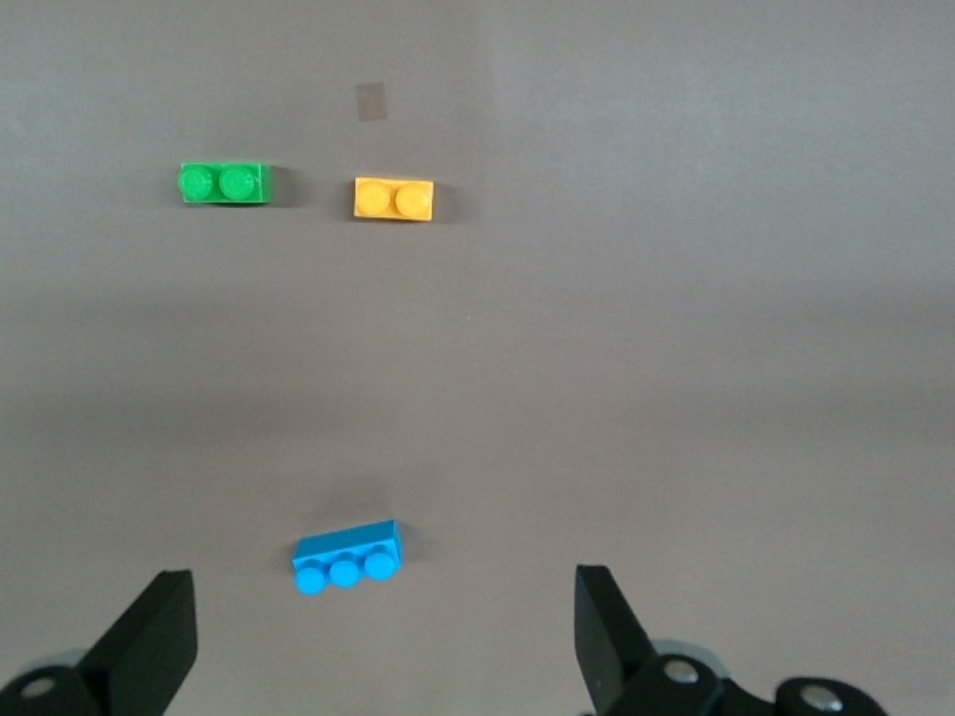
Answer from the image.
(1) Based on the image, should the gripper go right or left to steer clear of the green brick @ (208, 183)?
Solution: right
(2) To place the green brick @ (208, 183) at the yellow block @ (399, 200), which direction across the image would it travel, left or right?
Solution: right
